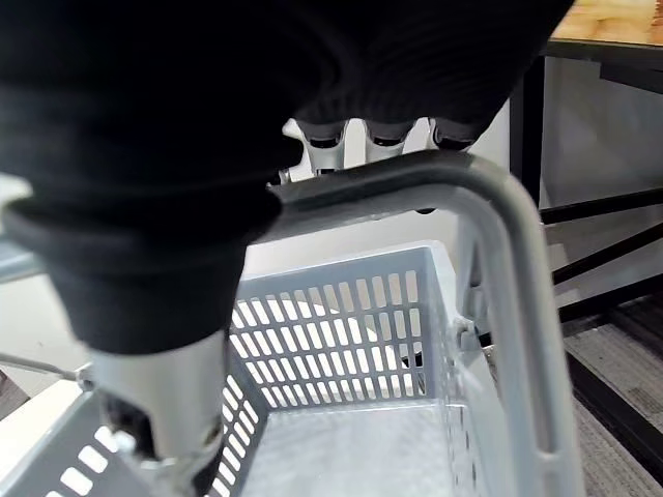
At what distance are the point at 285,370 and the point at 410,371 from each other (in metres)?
0.149

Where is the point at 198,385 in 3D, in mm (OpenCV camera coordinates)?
(-26, 26, 65)

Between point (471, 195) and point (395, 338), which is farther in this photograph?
point (395, 338)

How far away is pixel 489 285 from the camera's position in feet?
0.230

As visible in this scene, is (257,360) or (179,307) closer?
(179,307)

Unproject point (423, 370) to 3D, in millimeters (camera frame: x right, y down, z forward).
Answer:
(111, 122, 350)

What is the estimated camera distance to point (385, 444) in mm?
341

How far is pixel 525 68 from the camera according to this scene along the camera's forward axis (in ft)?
0.218

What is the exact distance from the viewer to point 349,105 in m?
0.074

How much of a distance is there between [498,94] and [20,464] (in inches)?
12.92

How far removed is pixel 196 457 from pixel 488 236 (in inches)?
3.17

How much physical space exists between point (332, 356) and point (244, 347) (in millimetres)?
104

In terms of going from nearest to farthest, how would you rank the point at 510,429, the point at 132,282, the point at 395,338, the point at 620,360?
the point at 132,282 < the point at 510,429 < the point at 395,338 < the point at 620,360

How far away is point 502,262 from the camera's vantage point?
66 millimetres

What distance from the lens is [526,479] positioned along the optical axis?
7.1cm

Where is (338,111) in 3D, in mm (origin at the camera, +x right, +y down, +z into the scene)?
(4, -37, 77)

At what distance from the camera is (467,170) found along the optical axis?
2.55 inches

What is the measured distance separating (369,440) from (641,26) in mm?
547

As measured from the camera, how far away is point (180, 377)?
2.44 inches

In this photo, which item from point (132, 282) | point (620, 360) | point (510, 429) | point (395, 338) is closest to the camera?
point (132, 282)

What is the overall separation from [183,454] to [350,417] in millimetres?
345

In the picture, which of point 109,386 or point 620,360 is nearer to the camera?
point 109,386

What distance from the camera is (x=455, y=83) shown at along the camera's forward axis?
0.067 m
